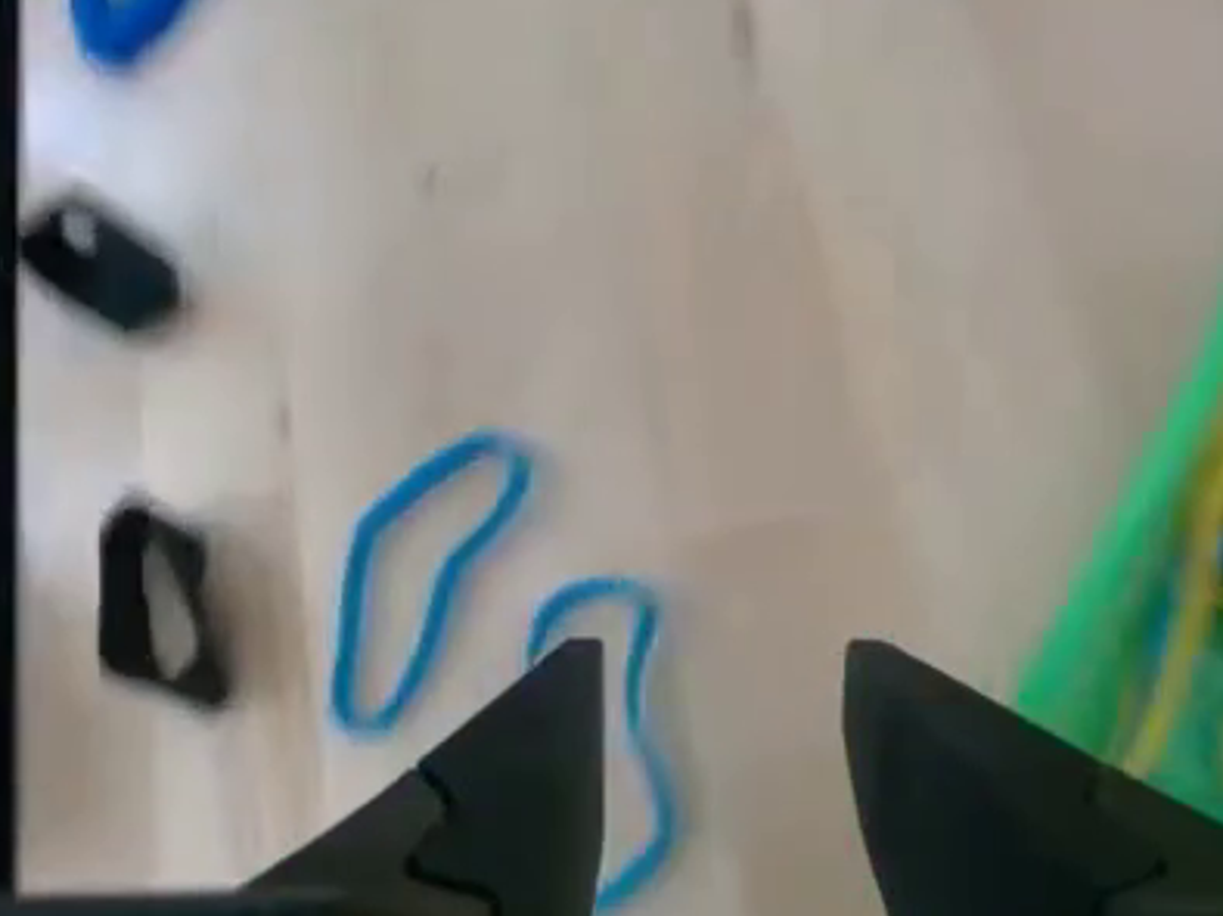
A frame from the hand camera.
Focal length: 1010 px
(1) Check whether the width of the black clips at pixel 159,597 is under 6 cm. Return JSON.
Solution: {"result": true}
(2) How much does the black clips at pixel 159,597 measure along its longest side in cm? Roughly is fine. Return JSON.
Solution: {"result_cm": 4}
